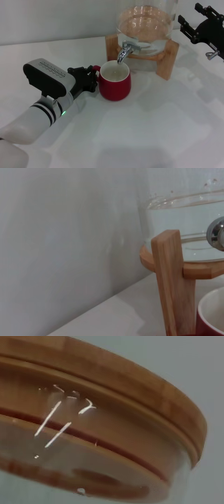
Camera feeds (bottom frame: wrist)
### What depth would a depth sensor at the camera report for the wooden lid at column 53, row 400?
(A) 285 mm (B) 184 mm (C) 119 mm
(B) 184 mm

### Distance of the spot at column 51, row 429 from the lens?
(A) 654 mm (B) 186 mm (C) 348 mm
(B) 186 mm

### Compute the depth of the spot at column 18, row 410 in camera coordinates.
(A) 287 mm (B) 117 mm (C) 184 mm (D) 449 mm
(C) 184 mm

